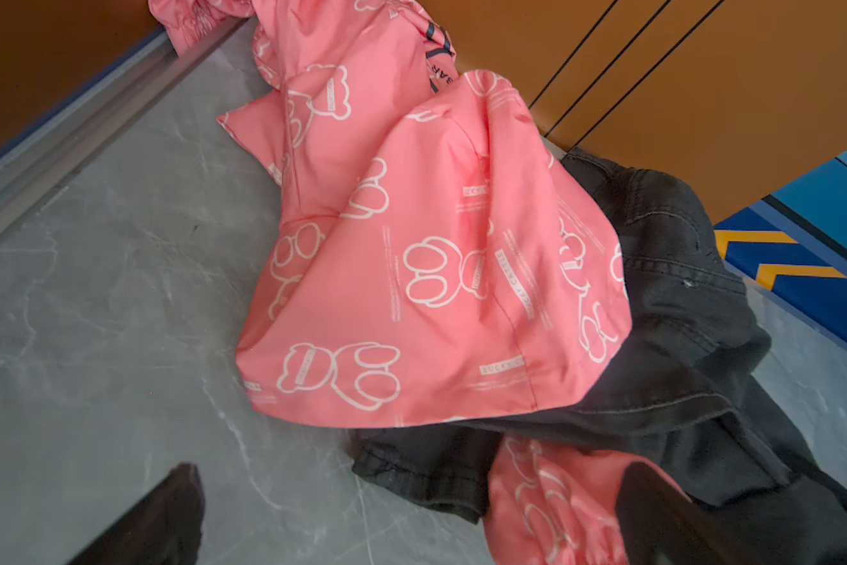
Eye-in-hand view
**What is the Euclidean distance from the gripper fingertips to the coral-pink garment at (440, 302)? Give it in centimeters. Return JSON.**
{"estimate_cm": 16}

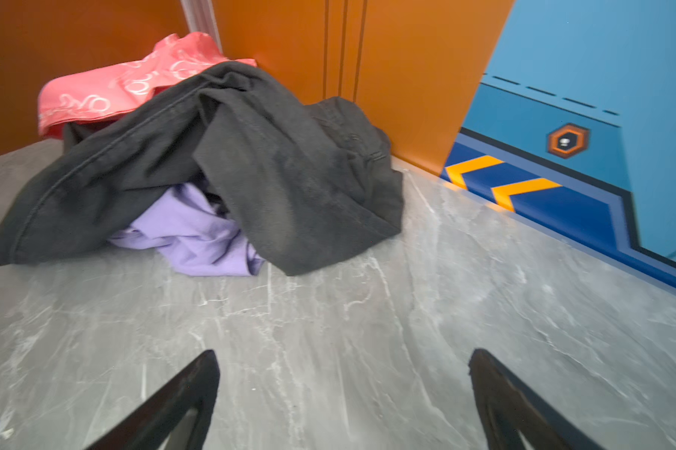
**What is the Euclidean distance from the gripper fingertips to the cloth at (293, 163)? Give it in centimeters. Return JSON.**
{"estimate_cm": 17}

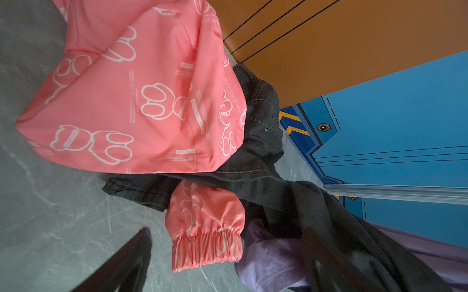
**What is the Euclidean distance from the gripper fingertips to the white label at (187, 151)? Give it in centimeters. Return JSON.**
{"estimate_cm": 14}

